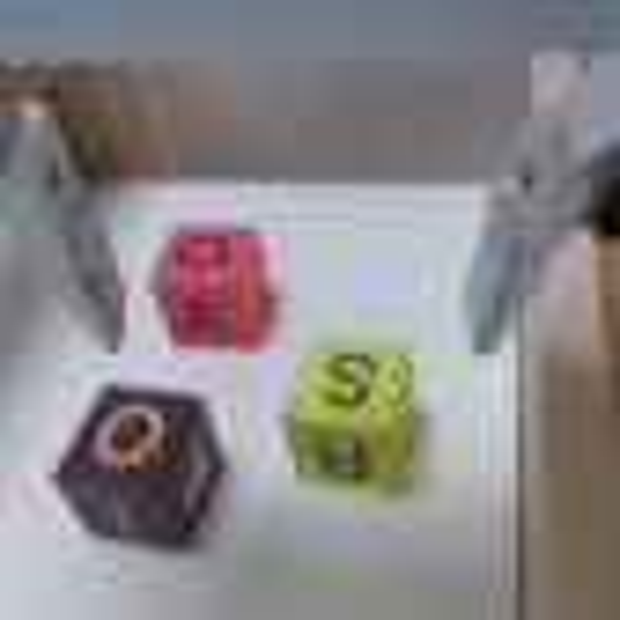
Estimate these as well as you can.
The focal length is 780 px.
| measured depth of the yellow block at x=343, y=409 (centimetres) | 23 |
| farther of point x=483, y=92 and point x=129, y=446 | point x=483, y=92 |
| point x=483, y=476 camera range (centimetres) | 25 |
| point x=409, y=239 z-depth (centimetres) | 33 |
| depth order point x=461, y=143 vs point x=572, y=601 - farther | point x=461, y=143 |
